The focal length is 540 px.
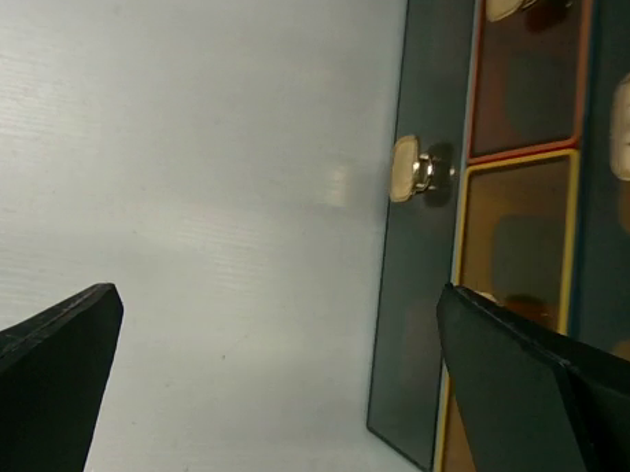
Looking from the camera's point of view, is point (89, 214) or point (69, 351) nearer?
point (69, 351)

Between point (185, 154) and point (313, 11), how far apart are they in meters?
0.12

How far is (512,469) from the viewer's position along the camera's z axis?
10.5 centimetres

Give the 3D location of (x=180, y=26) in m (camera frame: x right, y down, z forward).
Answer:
(-0.079, -0.124, 0.310)

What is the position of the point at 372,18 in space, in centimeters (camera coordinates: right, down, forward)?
(3.8, -14.3, 35.5)

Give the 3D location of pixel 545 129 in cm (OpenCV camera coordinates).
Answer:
(9.5, -4.4, 22.8)

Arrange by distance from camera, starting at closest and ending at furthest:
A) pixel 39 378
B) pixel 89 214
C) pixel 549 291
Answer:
pixel 39 378, pixel 549 291, pixel 89 214

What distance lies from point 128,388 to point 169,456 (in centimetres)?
4.7

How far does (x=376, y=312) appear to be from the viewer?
358 millimetres

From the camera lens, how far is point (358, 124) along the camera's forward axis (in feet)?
1.16

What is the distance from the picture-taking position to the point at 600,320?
0.657ft

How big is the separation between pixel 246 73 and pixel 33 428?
0.871ft

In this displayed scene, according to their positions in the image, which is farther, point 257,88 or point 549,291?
point 257,88

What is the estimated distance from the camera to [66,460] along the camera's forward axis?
0.11 metres

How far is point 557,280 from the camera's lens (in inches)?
8.51

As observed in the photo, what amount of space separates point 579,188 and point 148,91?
22.7cm

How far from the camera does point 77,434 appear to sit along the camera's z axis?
4.62 inches

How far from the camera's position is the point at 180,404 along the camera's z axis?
31.3 cm

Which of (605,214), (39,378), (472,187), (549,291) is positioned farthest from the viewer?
(472,187)

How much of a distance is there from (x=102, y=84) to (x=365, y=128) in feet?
0.54

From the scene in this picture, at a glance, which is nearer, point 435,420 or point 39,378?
point 39,378

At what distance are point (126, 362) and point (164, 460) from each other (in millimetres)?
62

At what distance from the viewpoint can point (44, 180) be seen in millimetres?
284
